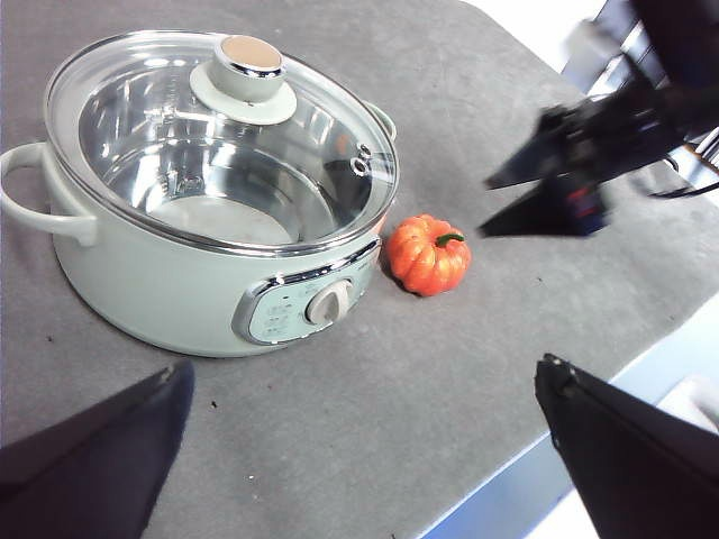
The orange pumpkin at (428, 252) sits 362mm from the gripper's fingertips.
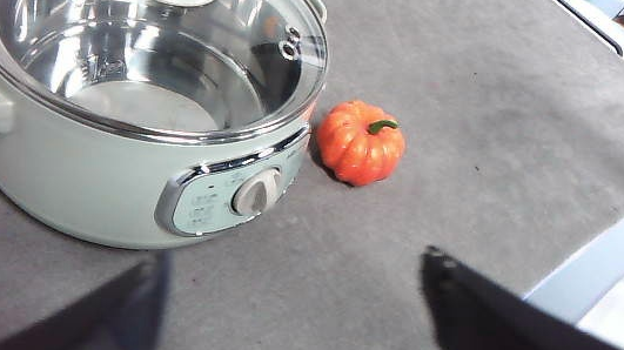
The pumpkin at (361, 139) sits 362mm from the gripper's fingertips.
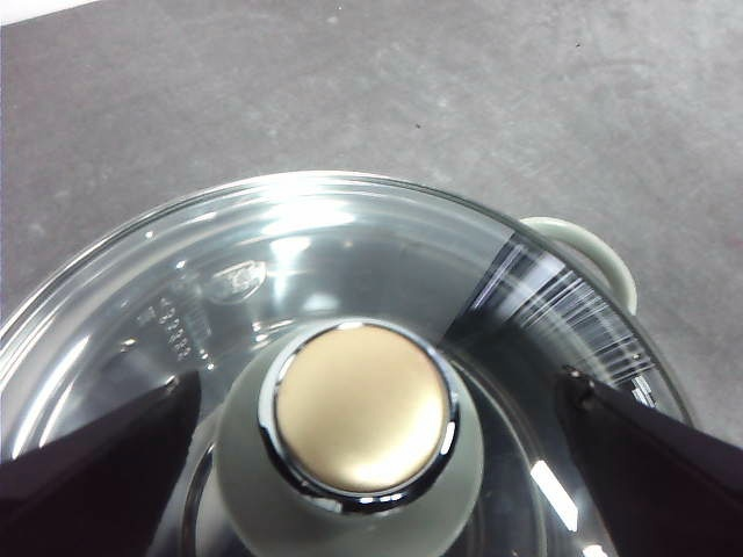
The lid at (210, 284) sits 113mm from the gripper's fingertips.
